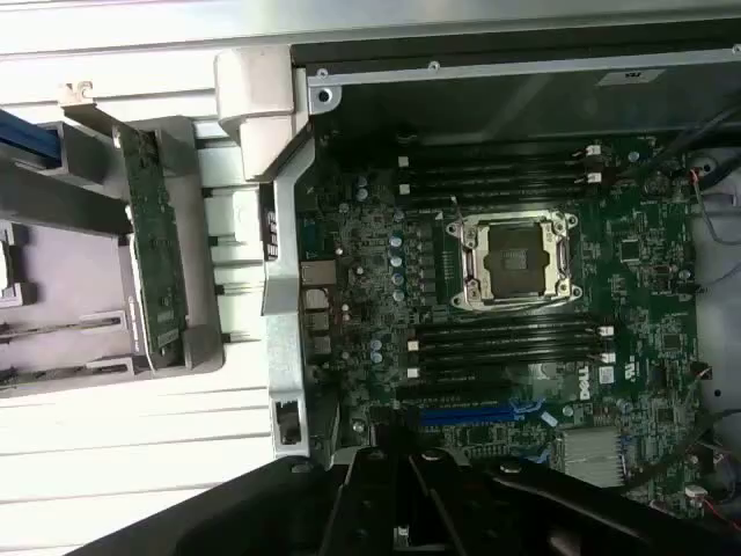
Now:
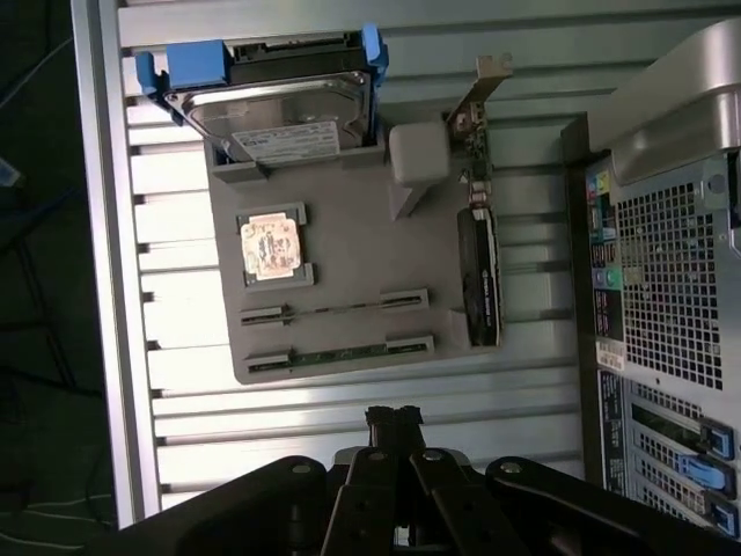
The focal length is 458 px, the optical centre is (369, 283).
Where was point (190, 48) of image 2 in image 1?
out of view
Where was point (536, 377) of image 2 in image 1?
[256, 398]
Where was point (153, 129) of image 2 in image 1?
out of view
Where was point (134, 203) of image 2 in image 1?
out of view
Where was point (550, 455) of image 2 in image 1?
hidden
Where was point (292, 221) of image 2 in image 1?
[0, 243]
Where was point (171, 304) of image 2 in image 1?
out of view
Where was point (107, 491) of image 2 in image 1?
hidden
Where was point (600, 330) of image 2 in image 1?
hidden
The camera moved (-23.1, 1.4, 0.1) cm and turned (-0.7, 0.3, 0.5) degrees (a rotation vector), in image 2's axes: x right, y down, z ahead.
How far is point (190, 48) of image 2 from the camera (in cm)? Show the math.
Match in image 1: out of view, so can't triangulate
Depth by eye ≈ 20.8 cm
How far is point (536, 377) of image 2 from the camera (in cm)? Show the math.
Match in image 1: (256, 398)
Lens distortion: small
Corrected for the turn = (256, 398) rotated by (0.7, -0.3, -0.5) degrees = (255, 393)
Disparity in x = 255 − 536 = -281 px
Pixels from centre = 255 − 369 = -114 px
Depth = (focal length × move right − pixels from centre × move ahead) ÷ disparity = (458 × (-23.1) − (-114) × 0.1) ÷ (-281) = (-10579.8 − (-11.4)) ÷ (-281) = -10568.4 ÷ (-281) = 37.6 cm
